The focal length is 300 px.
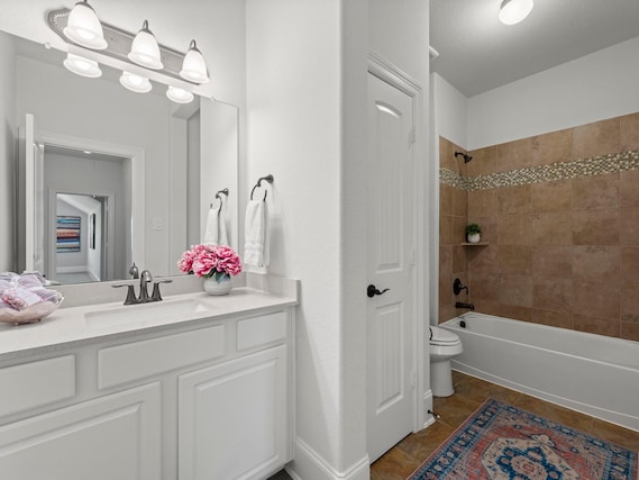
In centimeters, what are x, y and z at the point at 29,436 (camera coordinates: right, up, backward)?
(-85, -58, -94)

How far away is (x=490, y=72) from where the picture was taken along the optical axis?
111 inches

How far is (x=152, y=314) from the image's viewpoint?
4.83 feet

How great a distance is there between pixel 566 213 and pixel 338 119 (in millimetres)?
2566

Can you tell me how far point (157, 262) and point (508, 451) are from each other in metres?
2.17

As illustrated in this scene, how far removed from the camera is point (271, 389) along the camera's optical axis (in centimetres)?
143

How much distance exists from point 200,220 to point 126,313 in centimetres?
62

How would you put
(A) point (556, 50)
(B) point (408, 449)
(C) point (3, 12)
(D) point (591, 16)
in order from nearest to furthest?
(C) point (3, 12)
(B) point (408, 449)
(D) point (591, 16)
(A) point (556, 50)

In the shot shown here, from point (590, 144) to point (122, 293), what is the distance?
363cm

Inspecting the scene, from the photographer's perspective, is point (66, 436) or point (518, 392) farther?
point (518, 392)

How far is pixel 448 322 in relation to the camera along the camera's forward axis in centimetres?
298

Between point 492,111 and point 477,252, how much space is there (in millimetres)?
1500

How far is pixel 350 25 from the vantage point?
1.32 meters

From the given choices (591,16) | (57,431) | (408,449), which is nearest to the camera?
(57,431)

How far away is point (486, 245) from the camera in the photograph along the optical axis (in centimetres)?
317

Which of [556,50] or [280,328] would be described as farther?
[556,50]

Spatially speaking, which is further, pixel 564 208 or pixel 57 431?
pixel 564 208

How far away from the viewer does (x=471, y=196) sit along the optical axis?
331 centimetres

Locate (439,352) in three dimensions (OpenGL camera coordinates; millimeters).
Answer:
(873, -810, -2146)

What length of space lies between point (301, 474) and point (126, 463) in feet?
2.58

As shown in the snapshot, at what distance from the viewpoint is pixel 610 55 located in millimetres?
2383

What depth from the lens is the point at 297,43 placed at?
152 centimetres

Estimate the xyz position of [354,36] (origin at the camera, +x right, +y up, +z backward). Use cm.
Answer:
(16, 90, -134)
